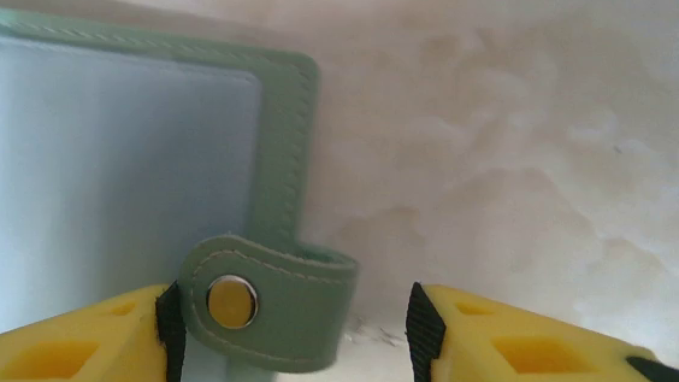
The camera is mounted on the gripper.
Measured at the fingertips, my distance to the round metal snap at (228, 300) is 1.4 centimetres.
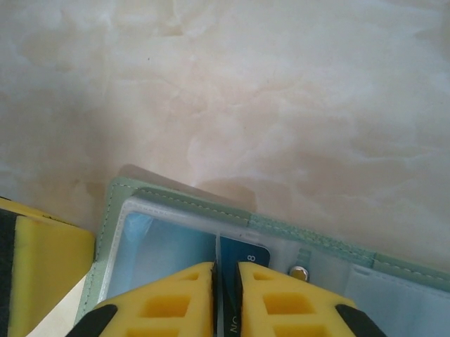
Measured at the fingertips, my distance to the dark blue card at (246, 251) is 1.1 centimetres.
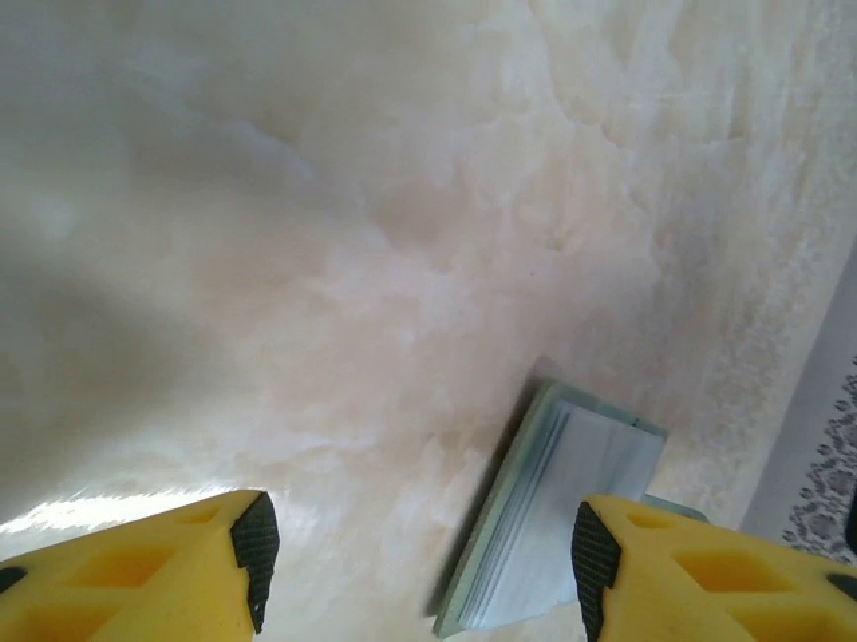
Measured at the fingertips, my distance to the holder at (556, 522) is 14.6 centimetres.
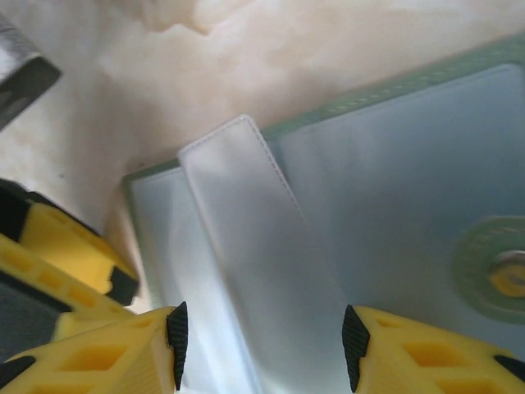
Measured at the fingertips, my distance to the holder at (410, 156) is 6.2 centimetres.
